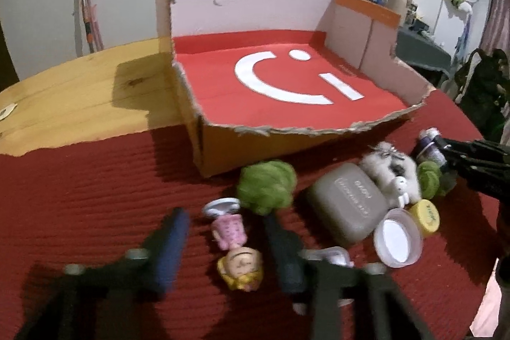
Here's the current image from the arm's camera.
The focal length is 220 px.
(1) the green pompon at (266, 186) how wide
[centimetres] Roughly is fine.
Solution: around 4 cm
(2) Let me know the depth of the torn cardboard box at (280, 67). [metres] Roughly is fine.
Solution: around 0.26 m
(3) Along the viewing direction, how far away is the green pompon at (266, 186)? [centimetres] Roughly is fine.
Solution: around 12 cm
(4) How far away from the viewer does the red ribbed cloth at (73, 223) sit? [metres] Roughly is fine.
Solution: around 0.12 m
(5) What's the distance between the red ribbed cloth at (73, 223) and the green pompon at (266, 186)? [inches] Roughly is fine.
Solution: around 5 in
